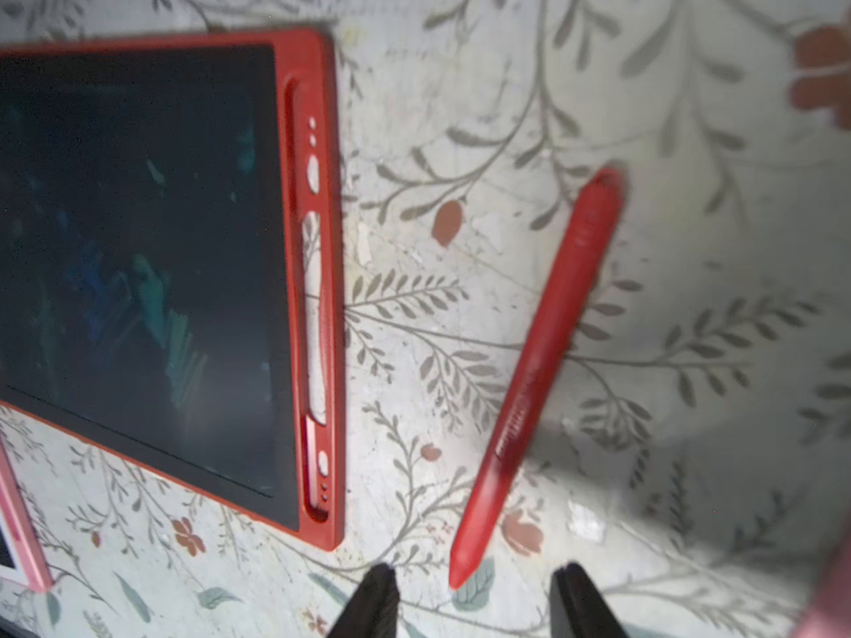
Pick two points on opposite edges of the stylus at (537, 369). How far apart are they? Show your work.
Real span ~ 11.4 cm
Endpoints: (456, 589), (613, 168)
Span in pixels = sqrt((613 - 456)**2 + (589 - 168)**2) = 449 px
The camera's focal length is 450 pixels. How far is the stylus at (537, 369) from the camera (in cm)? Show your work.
Depth = focal length * real span / span in pixels = 450 * 11.4 / 449 = 11.4 cm
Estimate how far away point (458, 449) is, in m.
0.123
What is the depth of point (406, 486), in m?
0.134
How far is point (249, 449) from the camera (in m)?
0.152
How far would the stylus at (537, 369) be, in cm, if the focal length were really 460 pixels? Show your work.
Depth = focal length * real span / span in pixels = 460 * 11.4 / 449 = 11.7 cm
